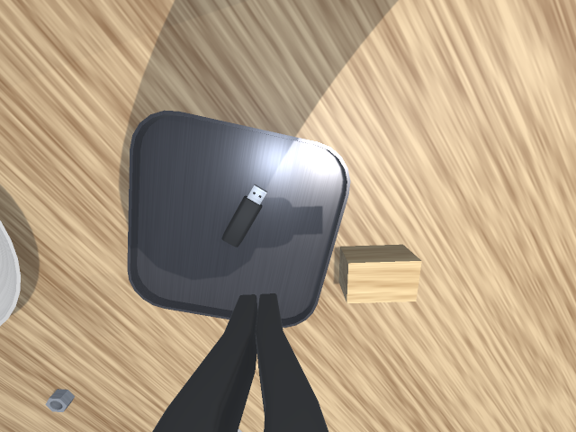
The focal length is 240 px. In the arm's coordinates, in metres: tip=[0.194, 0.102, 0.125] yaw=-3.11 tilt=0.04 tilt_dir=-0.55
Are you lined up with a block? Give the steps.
Block: pixel (379, 274)
Spot straight below the gripper: (274, 218)
Error right in the picture ~ 0.080 m
Error up in the picture ~ -0.039 m
Picture right, in the arm's axes = (cos(yaw), sin(yaw)) = (cos(-3.11), sin(-3.11)) = (-1.000, -0.032)
Picture up, in the arm's axes = (-sin(yaw), cos(yaw)) = (0.032, -1.000)
Move = error right * picture right + error up * picture up = 0.080 * (-1.000, -0.032) + (-0.039) * (0.032, -1.000) = (-0.081, 0.036) m
New position = tip + move = (0.194, 0.102) + (-0.081, 0.036) = (0.113, 0.138) m
Length of the move = sqrt((-0.081)**2 + 0.036**2) = 0.089 m
Lined up (within 0.02 m)? 0.089 >= 0.02, so no
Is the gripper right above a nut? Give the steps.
Nut: pixel (59, 400)
Spot straight below the gripper: (274, 218)
Error right in the picture ~ -0.232 m
Error up in the picture ~ -0.190 m
Picture right, in the arm's axes = (cos(yaw), sin(yaw)) = (cos(-3.11), sin(-3.11)) = (-1.000, -0.032)
Picture up, in the arm's axes = (-sin(yaw), cos(yaw)) = (0.032, -1.000)
Move = error right * picture right + error up * picture up = -0.232 * (-1.000, -0.032) + (-0.190) * (0.032, -1.000) = (0.226, 0.197) m
New position = tip + move = (0.194, 0.102) + (0.226, 0.197) = (0.420, 0.299) m
Length of the move = sqrt(0.226**2 + 0.197**2) = 0.300 m
Lined up (within 0.02 m)? 0.300 >= 0.02, so no
